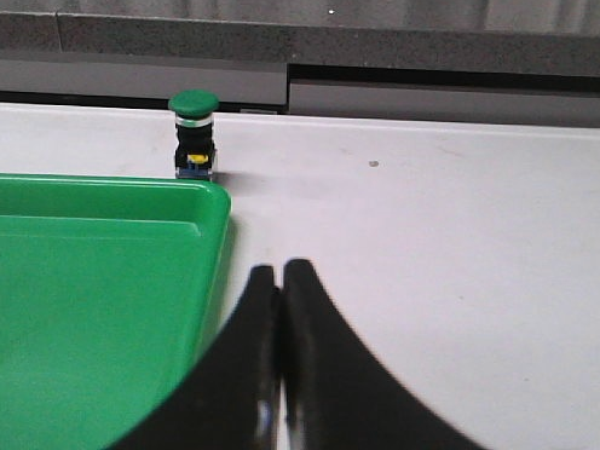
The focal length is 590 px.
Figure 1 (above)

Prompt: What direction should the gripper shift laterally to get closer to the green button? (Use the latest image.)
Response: left

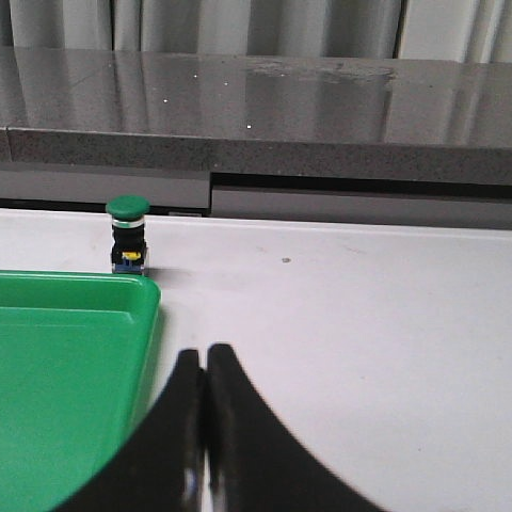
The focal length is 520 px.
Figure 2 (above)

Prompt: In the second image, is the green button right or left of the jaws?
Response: left

